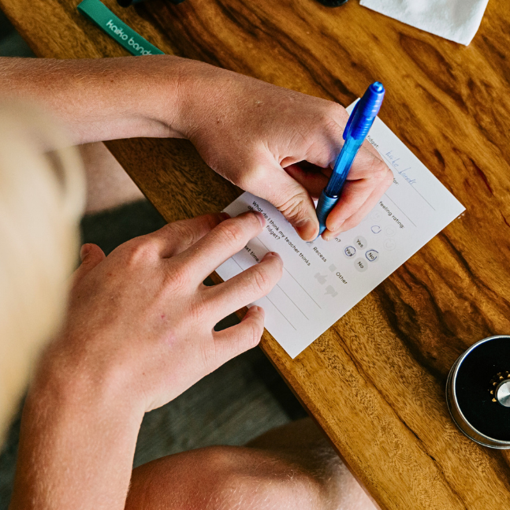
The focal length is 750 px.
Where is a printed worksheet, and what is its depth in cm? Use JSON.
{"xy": [349, 254], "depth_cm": 49.9}
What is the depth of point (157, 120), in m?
0.505
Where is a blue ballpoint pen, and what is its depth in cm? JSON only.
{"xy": [351, 149], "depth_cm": 44.6}
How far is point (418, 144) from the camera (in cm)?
51.6
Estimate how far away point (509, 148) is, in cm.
51.5
